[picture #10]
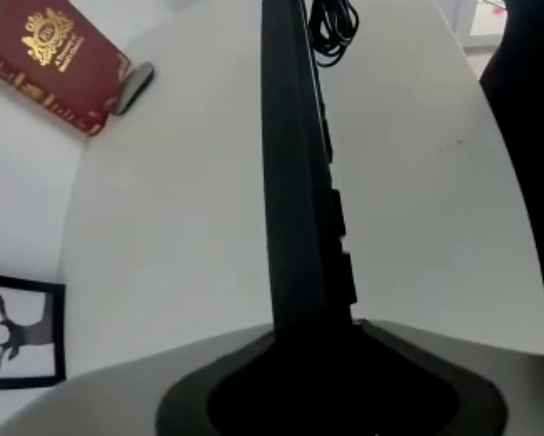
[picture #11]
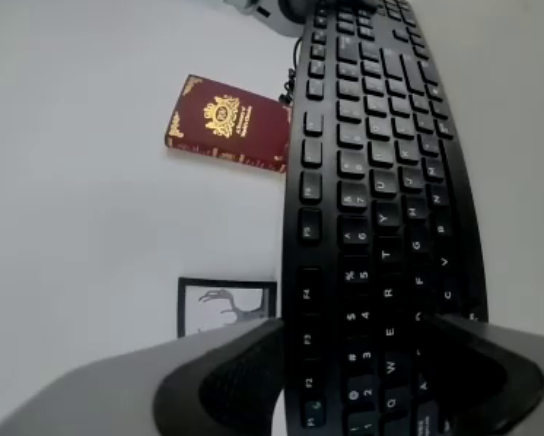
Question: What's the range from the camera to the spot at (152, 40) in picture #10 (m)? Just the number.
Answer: 0.445

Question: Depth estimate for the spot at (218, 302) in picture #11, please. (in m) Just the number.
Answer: 0.467

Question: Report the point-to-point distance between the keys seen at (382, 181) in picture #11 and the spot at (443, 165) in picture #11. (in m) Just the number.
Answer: 0.042

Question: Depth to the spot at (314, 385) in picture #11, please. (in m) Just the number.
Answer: 0.095

